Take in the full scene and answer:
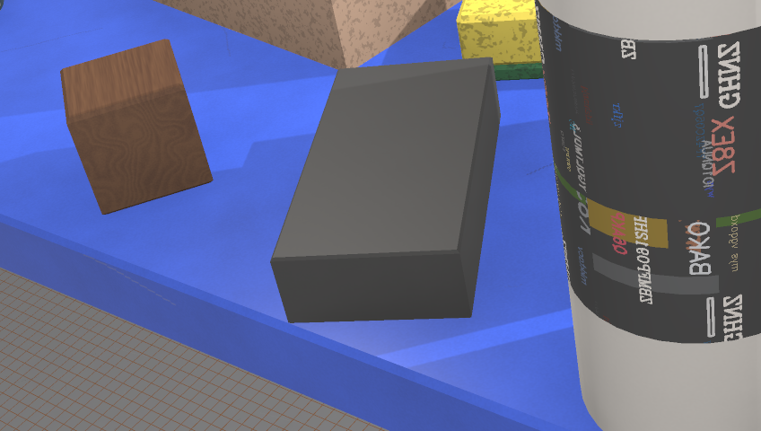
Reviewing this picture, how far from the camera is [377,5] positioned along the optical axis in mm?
470

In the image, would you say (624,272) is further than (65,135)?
No

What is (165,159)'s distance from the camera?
1.362 feet

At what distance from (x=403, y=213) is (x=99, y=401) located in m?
1.394

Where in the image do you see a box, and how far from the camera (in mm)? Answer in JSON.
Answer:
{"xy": [392, 196], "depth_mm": 357}

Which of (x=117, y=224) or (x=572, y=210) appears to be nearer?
(x=572, y=210)

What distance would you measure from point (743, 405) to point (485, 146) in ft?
0.451

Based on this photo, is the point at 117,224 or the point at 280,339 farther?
the point at 117,224

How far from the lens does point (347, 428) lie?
5.048 ft

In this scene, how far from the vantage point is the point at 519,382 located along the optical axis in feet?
1.055

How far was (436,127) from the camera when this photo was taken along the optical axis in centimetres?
38.2

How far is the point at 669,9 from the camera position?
21.9cm

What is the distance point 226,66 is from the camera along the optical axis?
49.3cm

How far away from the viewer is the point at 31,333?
1.812m

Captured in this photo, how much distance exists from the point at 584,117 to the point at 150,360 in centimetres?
153.0

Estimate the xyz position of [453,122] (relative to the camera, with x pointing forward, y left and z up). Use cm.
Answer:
(38.3, -2.3, 2.9)

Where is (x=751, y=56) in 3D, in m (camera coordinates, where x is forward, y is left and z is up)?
(0.224, -0.068, 0.029)

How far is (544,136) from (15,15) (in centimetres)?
28.4
